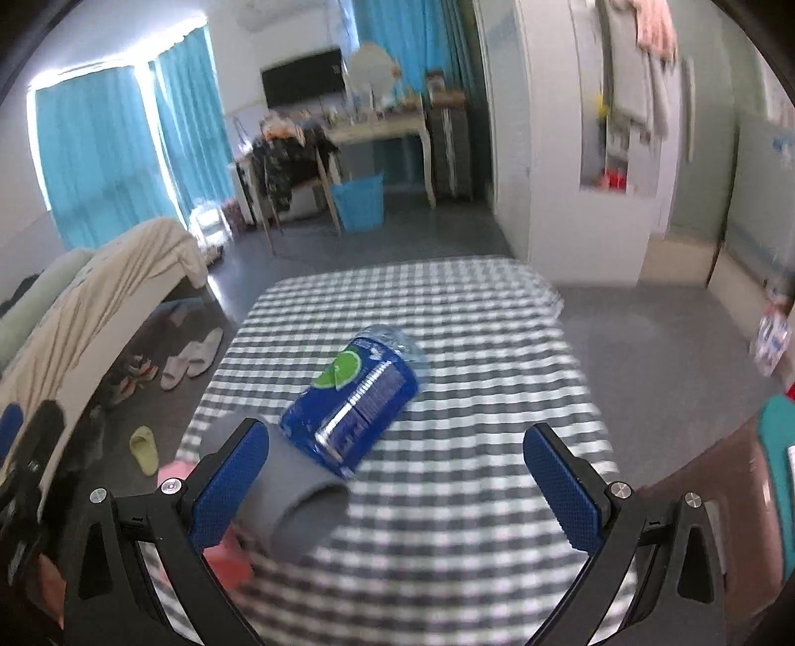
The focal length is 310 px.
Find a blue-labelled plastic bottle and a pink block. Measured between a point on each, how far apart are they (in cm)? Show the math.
Blue-labelled plastic bottle: at (358, 398), depth ≈ 19.6 cm
Pink block: at (224, 557), depth ≈ 12.8 cm
Difference across the image ≈ 12.5 cm
Depth difference = 19.6 - 12.8 = 6.8 cm
Straight-line distance = sqrt(difference across the image^2 + depth difference^2) = sqrt(12.5^2 + 6.8^2) = 14.2 cm
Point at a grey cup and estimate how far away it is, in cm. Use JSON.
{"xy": [293, 502], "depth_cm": 13.7}
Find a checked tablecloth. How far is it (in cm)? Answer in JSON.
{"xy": [447, 497], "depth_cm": 19.0}
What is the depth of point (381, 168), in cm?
229.7
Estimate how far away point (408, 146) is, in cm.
209.0
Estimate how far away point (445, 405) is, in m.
0.249
